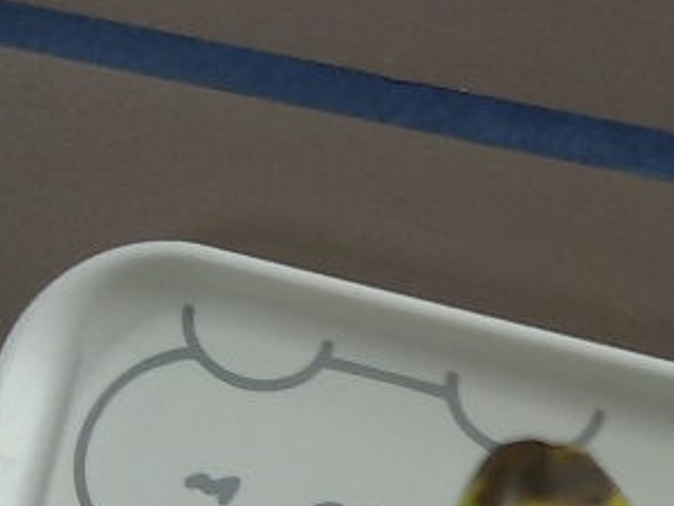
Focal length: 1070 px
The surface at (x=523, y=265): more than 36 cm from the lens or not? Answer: nope
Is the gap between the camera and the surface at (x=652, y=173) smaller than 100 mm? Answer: nope
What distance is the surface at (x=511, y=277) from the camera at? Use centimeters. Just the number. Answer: 20.9
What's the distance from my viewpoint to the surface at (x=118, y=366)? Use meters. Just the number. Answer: 0.220
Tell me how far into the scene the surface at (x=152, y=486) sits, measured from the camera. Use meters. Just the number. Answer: 0.215
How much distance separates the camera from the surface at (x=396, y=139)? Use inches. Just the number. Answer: 8.6
